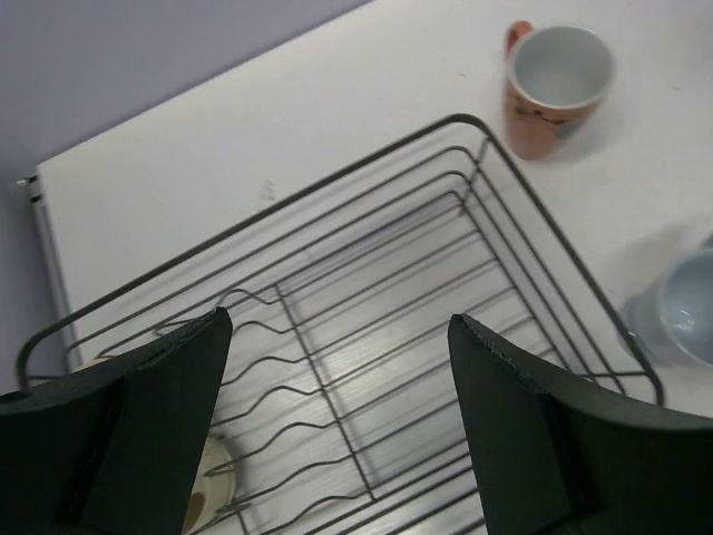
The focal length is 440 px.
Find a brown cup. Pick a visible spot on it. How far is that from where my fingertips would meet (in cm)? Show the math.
Where the fingertips would meet: pixel (337, 322), depth ≈ 14.9 cm
Brown cup: pixel (560, 66), depth ≈ 37.7 cm
Ahead = object depth - fingertip depth = 37.7 - 14.9 = 22.8 cm
Right of the fingertips ≈ 18.6 cm
Down from the fingertips ≈ -19.6 cm
Total distance = √(ahead² + right² + down²) = √(22.8² + 18.6² + (-19.6)²) = 35.4 cm
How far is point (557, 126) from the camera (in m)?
0.354
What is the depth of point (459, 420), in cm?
37.9
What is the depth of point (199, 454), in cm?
12.5
